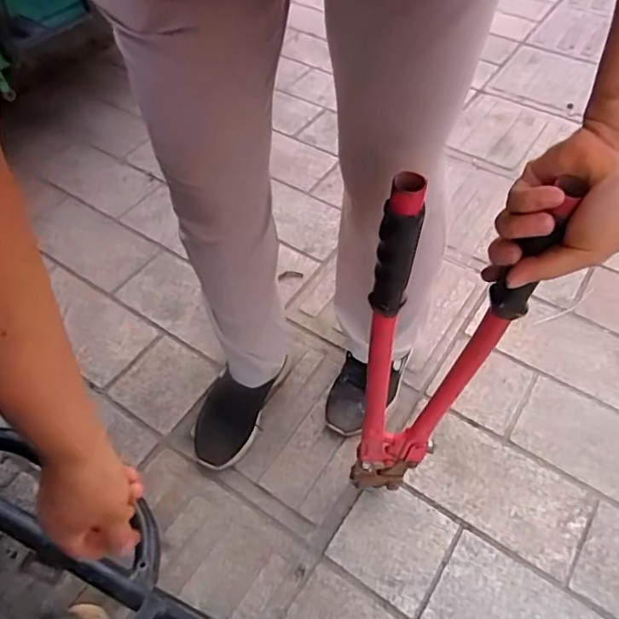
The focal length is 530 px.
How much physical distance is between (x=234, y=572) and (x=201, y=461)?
0.173 meters

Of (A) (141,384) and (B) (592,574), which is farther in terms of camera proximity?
(A) (141,384)

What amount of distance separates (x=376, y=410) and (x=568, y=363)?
0.541 meters

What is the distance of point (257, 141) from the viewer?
60.2cm

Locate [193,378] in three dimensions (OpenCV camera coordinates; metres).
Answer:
(-0.208, 0.124, 0.954)

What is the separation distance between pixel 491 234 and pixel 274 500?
30.17 inches

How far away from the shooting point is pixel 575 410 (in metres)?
0.905

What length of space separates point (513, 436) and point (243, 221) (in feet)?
1.876

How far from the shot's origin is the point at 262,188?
641mm

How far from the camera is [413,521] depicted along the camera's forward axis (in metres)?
0.802

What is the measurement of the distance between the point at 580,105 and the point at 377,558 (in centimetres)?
126.5

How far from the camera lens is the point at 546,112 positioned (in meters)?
1.428

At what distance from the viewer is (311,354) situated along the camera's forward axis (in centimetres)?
98.6

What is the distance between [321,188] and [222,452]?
67.6 centimetres

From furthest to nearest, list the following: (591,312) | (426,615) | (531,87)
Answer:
(531,87), (591,312), (426,615)

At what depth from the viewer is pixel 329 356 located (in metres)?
0.979

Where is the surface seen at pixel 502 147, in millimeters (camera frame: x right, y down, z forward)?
(486, -409, 1342)

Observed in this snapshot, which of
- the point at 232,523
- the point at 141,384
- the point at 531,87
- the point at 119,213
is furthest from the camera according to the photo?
the point at 531,87

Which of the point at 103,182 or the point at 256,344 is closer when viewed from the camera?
the point at 256,344

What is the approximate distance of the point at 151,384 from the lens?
94.2cm

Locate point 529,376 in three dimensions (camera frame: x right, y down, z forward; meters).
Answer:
(0.392, 0.119, 0.949)

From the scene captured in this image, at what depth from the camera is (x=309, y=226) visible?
1167 mm

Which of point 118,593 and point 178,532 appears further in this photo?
point 178,532
